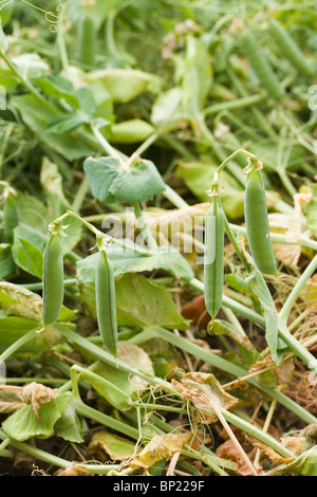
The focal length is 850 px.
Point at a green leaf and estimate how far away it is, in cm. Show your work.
Position in the image: (136, 263)
Opposite edges: (77, 264), (188, 263)
Span in pixels = √((188 − 77)² + (264 − 263)²) = 111 px
True span ≈ 7.6 cm
Distance from the camera = focal length × true span / span in pixels = 850 × 7.6 / 111 = 58.2 cm
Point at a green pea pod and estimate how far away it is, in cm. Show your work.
Position in the image: (213, 257)
Opposite edges: (212, 318), (215, 197)
Span in pixels = √((215 − 212)² + (318 − 197)²) = 121 px
True span ≈ 7.2 cm
Distance from the camera = focal length × true span / span in pixels = 850 × 7.2 / 121 = 50.6 cm
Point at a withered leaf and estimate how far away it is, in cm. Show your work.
Position in the image: (204, 396)
Opposite edges: (182, 376), (229, 408)
Span in pixels = √((229 − 182)² + (408 − 376)²) = 57 px
True span ≈ 3.6 cm
Distance from the camera = focal length × true span / span in pixels = 850 × 3.6 / 57 = 53.7 cm
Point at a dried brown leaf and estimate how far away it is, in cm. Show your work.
Position in the image: (161, 449)
Opposite edges: (129, 465), (191, 434)
Span in pixels = √((191 − 129)² + (465 − 434)²) = 69 px
True span ≈ 4.3 cm
Distance from the camera = focal length × true span / span in pixels = 850 × 4.3 / 69 = 53.0 cm
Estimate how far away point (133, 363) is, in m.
0.577
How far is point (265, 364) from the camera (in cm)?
56.1
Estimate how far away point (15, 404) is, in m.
0.563
